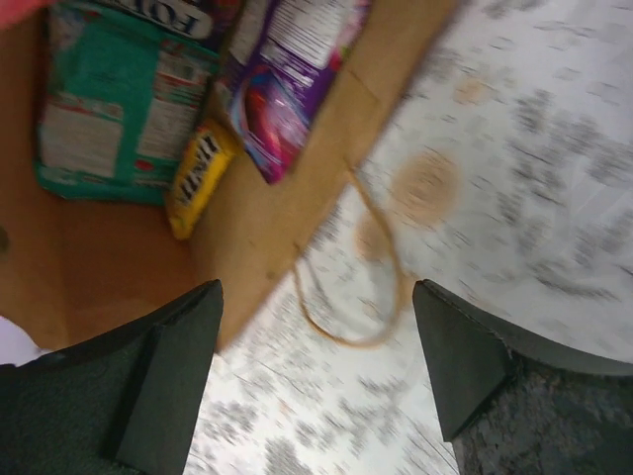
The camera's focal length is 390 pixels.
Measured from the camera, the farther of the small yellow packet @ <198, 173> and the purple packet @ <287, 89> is the small yellow packet.
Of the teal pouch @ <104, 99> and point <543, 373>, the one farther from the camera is the teal pouch @ <104, 99>.
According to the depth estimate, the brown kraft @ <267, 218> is 30.5 cm from the camera.
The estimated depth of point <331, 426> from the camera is 24.9 cm.
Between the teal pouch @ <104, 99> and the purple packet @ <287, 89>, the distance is 18.9 cm.
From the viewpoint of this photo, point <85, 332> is 27.4 cm away.
